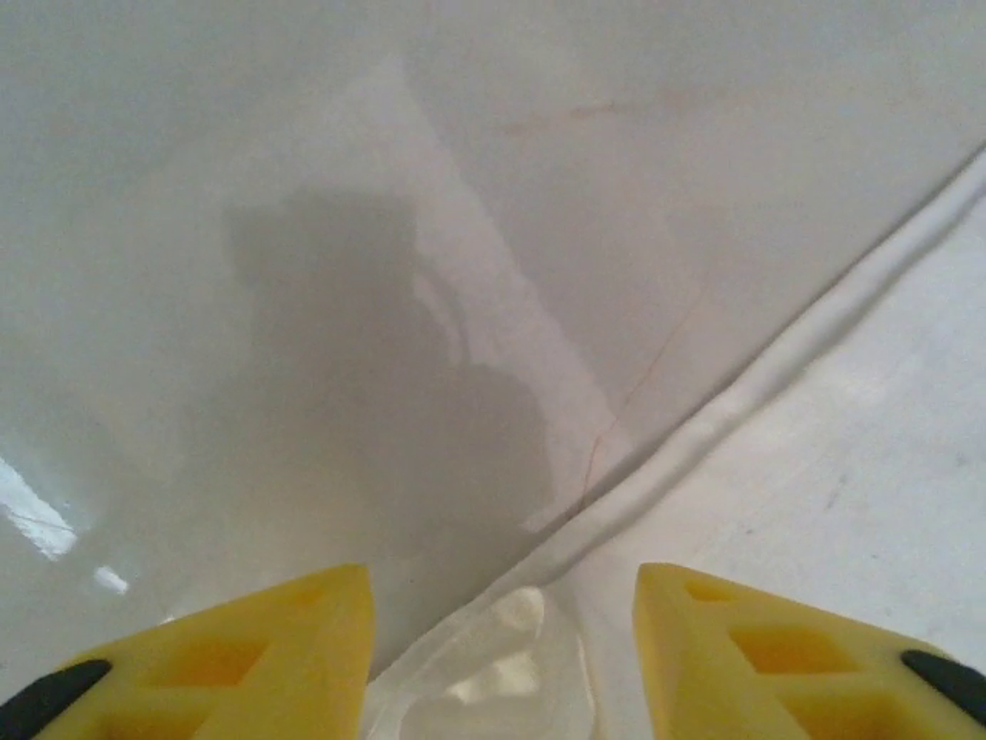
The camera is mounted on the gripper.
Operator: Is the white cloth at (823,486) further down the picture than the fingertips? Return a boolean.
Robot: False
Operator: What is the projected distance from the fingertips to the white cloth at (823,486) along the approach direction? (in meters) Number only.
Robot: 0.042
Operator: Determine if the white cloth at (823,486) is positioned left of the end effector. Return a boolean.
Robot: False
